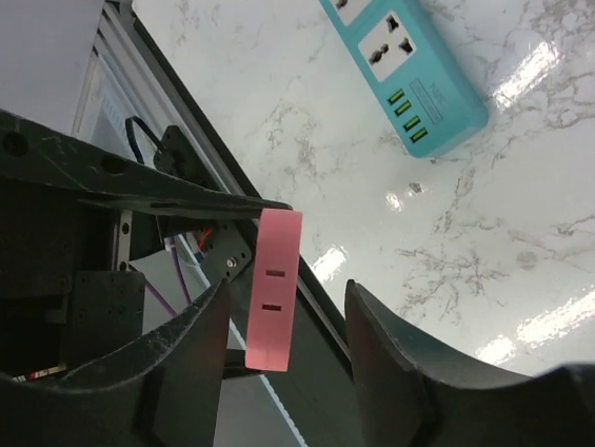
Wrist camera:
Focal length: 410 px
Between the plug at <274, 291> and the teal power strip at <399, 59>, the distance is 19.9 cm.
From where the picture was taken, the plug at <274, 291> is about 15.2 cm away.
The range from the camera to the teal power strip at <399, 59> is 27.8 cm.
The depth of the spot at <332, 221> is 38.1 cm.
